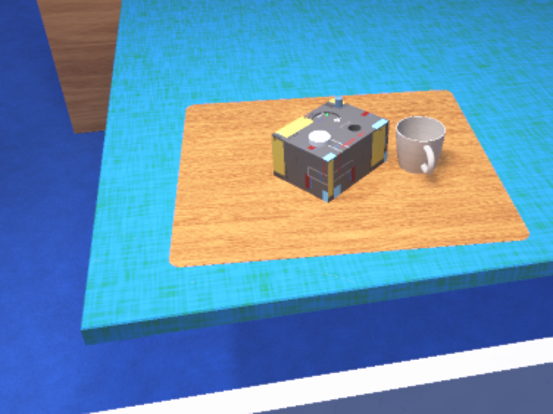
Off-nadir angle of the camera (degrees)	52°
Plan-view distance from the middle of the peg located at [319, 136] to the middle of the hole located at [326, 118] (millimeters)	62 mm
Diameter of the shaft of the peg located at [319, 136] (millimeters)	29 mm
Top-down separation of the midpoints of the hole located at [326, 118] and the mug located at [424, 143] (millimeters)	136 mm
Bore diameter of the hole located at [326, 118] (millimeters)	42 mm
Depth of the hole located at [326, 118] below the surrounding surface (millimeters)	3 mm
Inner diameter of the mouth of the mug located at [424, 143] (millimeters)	68 mm
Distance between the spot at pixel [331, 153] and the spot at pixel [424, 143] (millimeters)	137 mm
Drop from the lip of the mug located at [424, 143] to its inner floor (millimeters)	56 mm
